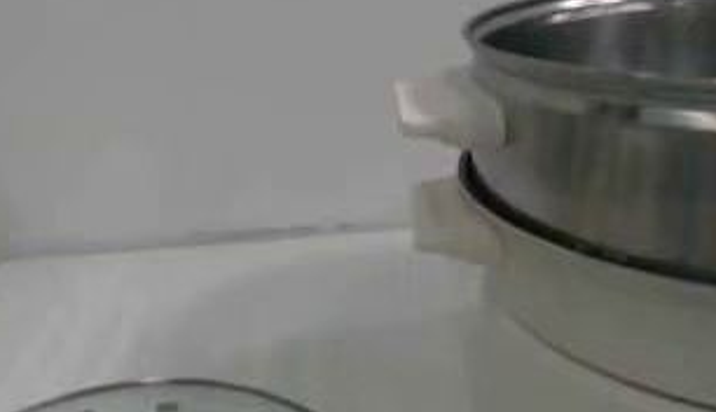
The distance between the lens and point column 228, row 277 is 0.646 metres.
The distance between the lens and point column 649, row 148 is 0.279 metres.
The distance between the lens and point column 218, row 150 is 0.685 metres.
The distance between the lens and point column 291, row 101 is 0.674 metres.
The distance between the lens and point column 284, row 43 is 0.656 metres.
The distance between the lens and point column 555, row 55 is 0.471 metres.
